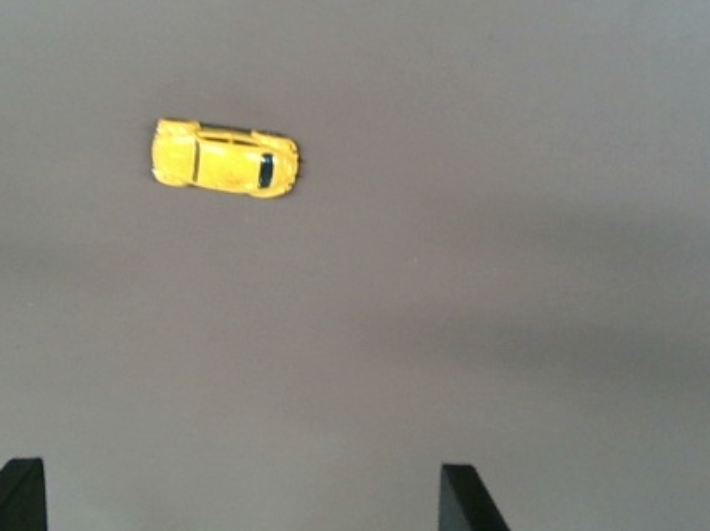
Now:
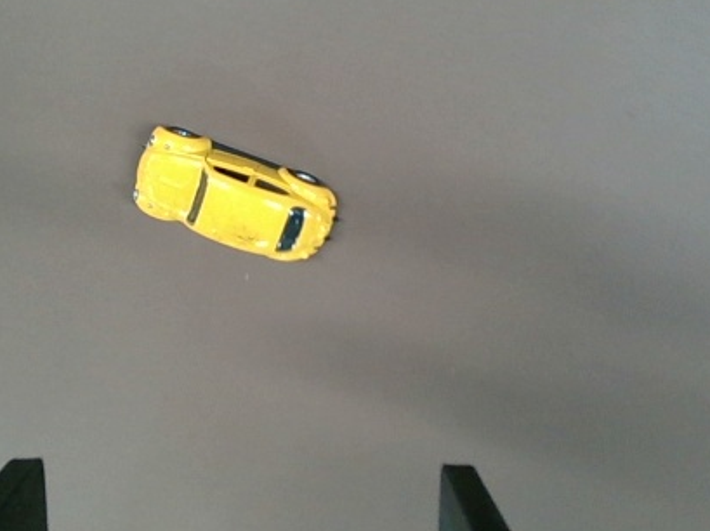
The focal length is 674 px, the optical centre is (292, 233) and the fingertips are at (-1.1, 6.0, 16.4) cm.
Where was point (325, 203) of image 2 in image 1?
[287, 149]
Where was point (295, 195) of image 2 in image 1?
[264, 145]
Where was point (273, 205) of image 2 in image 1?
[249, 155]
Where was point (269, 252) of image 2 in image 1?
[254, 191]
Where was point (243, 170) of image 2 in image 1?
[224, 136]
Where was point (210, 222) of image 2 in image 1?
[207, 176]
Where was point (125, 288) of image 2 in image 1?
[158, 245]
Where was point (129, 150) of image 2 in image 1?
[141, 140]
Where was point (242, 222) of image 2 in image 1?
[230, 171]
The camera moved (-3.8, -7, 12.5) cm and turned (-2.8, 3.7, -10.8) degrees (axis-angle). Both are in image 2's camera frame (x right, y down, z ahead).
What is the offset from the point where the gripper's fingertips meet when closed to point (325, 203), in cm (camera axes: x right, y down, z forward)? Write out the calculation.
Match in image 1: (287, 149)
Lens distortion: small
With the camera's turn undone = (287, 149) rotated by (2.8, -3.7, 10.8) degrees = (263, 112)
Parallax in y = 112 - 203 = -91 px
Pixels from centre = 112 - 233 = -121 px
Depth = (focal length * move down - pixels from centre * move ahead) / parallax = (674 * (-7) - (-121) * 12.5) / (-91) = (-4718 - (-1512.5)) / (-91) = -3205.5 / (-91) = 35.2 cm
Right of the camera = (x - centre x) * depth / focal length = (325 - 292) * 35.2 / 674 = 1.7 cm
Down from the camera = (y - centre y) * depth / focal length = (203 - 233) * 35.2 / 674 = -1.6 cm
From the fingertips = (right, down, depth) - fingertips = (1.7, -1.6, 35.2) - (-1.1, 6.0, 16.4) = (2.8, -7.6, 18.8) cm
Is that point where the fingertips would close? no
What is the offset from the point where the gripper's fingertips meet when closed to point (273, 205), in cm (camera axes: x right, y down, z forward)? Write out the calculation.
Match in image 1: (249, 155)
Lens distortion: small
With the camera's turn undone = (249, 155) rotated by (2.8, -3.7, 10.8) degrees = (224, 110)
Parallax in y = 110 - 205 = -95 px
Pixels from centre = 110 - 233 = -123 px
Depth = (focal length * move down - pixels from centre * move ahead) / parallax = (674 * (-7) - (-123) * 12.5) / (-95) = (-4718 - (-1537.5)) / (-95) = -3180.5 / (-95) = 33.5 cm
Right of the camera = (x - centre x) * depth / focal length = (273 - 292) * 33.5 / 674 = -0.9 cm
Down from the camera = (y - centre y) * depth / focal length = (205 - 233) * 33.5 / 674 = -1.4 cm
From the fingertips = (right, down, depth) - fingertips = (-0.9, -1.4, 33.5) - (-1.1, 6.0, 16.4) = (0.2, -7.4, 17.1) cm
Is that point where the fingertips would close? no
